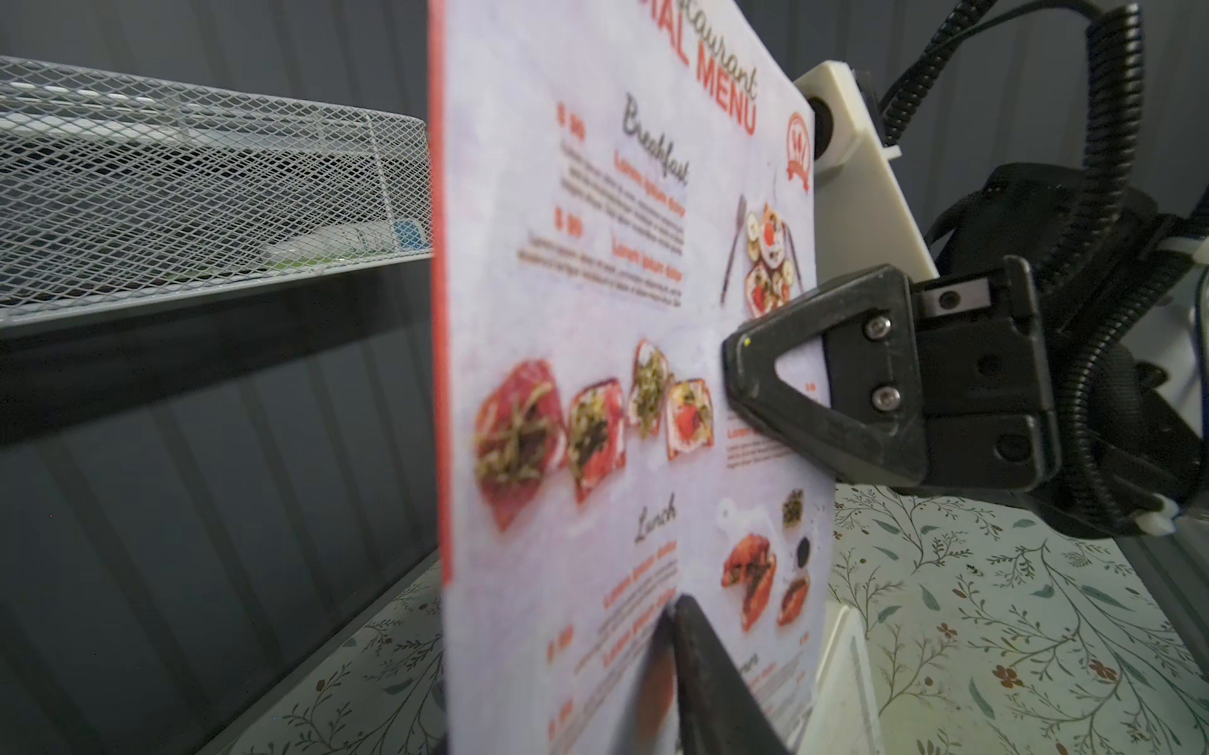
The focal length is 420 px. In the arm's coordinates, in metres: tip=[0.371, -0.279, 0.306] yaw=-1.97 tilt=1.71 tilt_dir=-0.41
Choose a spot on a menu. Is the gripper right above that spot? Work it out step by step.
Menu: at (623, 124)
Going straight down, the gripper lands at: (604, 615)
Gap right in the image ~ 0.013 m
Gap up in the image ~ 0.011 m
Image right, in the arm's axes = (cos(yaw), sin(yaw)) = (cos(-1.97), sin(-1.97)) = (-0.389, -0.921)
Image up, in the arm's axes = (-sin(yaw), cos(yaw)) = (0.921, -0.389)
Move = gap right * image right + gap up * image up = 0.013 * (-0.389, -0.921) + 0.011 * (0.921, -0.389) = (0.005, -0.016) m
Target = tip + move = (0.371, -0.279) + (0.005, -0.016) = (0.376, -0.295) m
Distance to move = sqrt(0.005**2 + (-0.016)**2) = 0.017 m
Lined up (within 0.02 m)? 0.017 < 0.02, so yes
